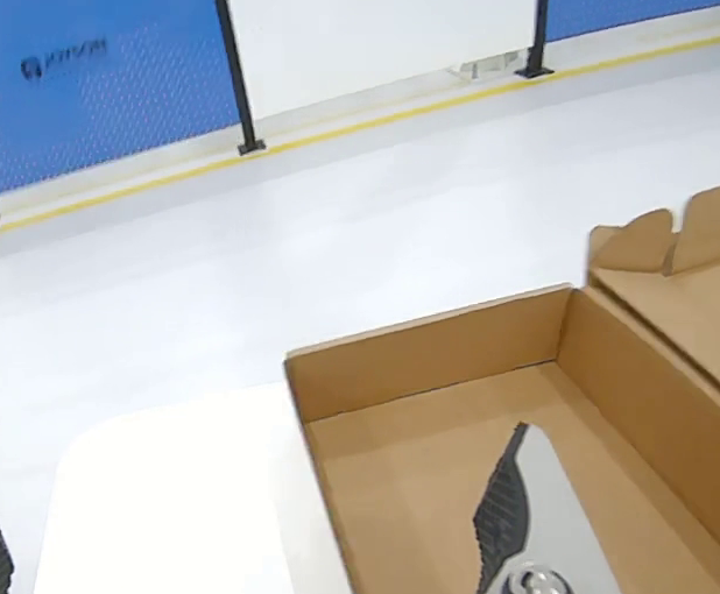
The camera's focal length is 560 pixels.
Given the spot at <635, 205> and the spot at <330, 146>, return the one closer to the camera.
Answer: the spot at <635, 205>
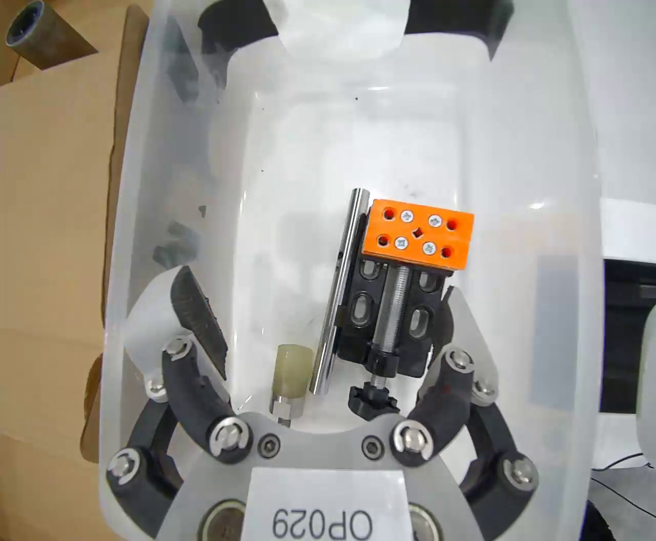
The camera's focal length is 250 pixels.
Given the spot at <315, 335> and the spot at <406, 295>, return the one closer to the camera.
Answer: the spot at <406, 295>
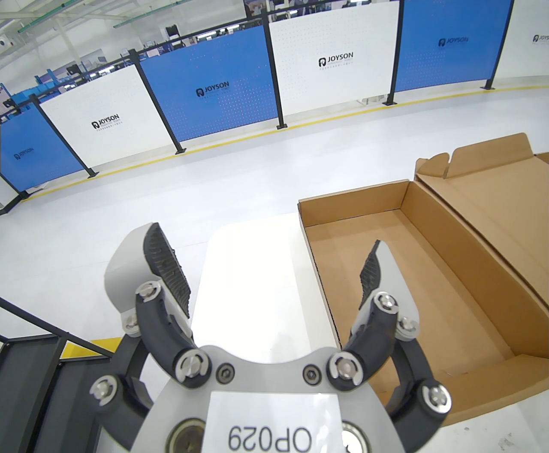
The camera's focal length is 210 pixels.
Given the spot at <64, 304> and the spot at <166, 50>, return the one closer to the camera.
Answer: the spot at <64, 304>
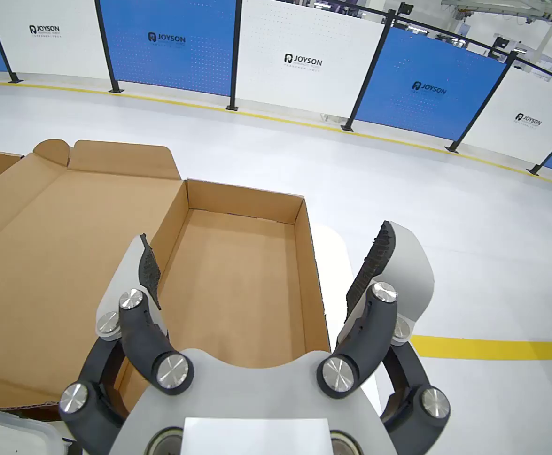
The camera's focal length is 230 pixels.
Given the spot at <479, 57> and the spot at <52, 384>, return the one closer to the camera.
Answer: the spot at <52, 384>
